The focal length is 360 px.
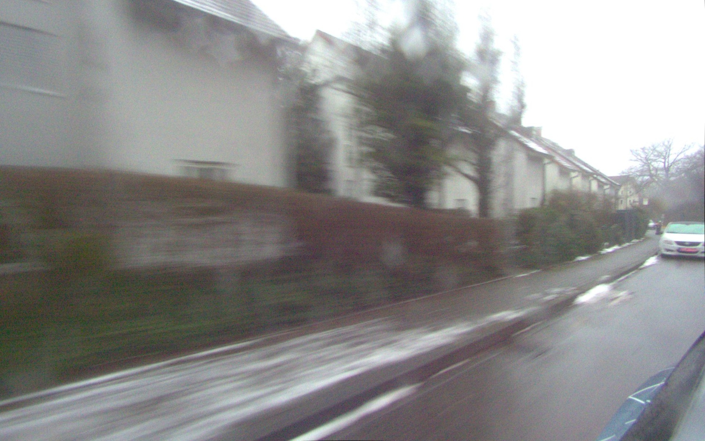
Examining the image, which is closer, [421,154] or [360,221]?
[360,221]

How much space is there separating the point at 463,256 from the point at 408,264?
3265 mm

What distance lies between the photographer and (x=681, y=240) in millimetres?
14322

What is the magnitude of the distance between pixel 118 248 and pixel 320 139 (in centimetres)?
1304

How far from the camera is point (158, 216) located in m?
3.53

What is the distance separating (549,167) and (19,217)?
2799 centimetres

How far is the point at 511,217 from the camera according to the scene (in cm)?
956

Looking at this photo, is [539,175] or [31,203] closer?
[31,203]

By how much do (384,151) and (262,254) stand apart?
16.5ft

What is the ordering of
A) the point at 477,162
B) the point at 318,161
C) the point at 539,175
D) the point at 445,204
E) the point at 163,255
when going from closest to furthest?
the point at 163,255
the point at 477,162
the point at 445,204
the point at 318,161
the point at 539,175

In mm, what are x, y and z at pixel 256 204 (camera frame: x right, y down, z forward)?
(-1055, -132, 4226)

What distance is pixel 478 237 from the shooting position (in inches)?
302

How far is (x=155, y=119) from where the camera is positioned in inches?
253

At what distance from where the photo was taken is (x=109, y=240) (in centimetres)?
331

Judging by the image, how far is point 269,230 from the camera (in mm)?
4454

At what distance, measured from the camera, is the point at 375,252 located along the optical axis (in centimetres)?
599

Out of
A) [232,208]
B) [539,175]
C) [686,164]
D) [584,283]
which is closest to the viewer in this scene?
[232,208]

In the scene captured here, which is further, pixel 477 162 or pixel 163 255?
pixel 477 162

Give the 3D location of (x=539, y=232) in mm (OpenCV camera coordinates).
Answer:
(5385, 443, 10239)

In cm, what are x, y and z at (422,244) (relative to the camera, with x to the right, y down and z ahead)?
(132, 49, 644)

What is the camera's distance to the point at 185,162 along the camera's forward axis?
6.85m

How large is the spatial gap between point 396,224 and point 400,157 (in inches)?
88.7

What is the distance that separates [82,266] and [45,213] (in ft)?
1.84
